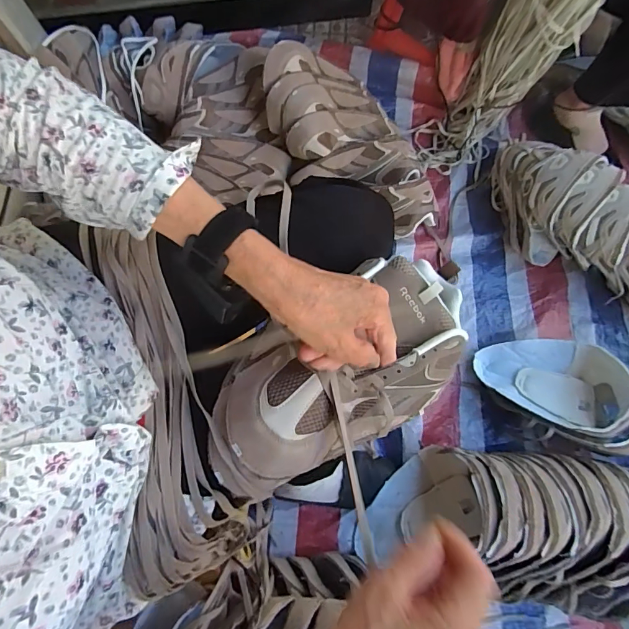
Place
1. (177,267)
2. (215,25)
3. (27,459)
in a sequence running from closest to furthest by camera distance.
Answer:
(27,459), (177,267), (215,25)

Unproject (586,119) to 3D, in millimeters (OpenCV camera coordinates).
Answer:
(610, -441, 891)

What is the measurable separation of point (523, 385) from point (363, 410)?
55.8 cm

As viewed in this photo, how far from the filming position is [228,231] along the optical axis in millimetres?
282

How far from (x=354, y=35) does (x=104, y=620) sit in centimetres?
126.8

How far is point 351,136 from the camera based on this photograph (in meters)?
0.762

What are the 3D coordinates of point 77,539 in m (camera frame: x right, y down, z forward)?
(-0.146, 0.137, 0.259)

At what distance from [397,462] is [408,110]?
80.7 centimetres

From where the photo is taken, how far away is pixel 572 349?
2.679 ft

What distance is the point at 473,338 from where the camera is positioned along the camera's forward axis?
2.829ft

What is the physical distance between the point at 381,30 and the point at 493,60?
0.329 metres

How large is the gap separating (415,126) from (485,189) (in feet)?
0.775

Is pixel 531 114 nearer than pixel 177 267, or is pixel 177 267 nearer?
pixel 177 267

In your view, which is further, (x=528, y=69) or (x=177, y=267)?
(x=528, y=69)

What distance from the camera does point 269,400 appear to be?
13.38 inches

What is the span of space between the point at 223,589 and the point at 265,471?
0.351 m

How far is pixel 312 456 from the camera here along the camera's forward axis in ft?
1.162

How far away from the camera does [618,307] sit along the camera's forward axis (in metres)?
0.899

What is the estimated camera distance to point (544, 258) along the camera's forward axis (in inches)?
35.10

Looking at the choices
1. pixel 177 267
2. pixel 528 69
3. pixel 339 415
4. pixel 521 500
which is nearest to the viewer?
pixel 177 267

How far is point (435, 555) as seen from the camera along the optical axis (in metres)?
0.305

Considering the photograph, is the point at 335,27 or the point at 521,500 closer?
the point at 521,500

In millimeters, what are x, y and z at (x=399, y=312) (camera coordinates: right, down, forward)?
(77, -4, 370)
